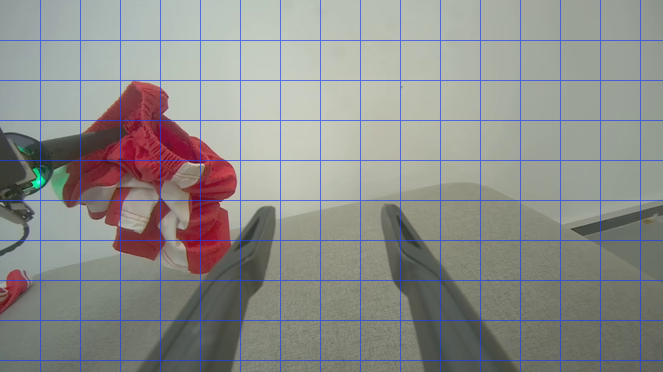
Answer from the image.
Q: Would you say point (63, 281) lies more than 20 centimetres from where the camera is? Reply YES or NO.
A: YES
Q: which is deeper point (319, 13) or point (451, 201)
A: That would be point (319, 13).
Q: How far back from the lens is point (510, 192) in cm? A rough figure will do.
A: I'd estimate 71 centimetres.
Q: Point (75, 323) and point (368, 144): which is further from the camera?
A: Point (368, 144), I'd say.
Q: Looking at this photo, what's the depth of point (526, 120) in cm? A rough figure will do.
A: Close to 66 centimetres.
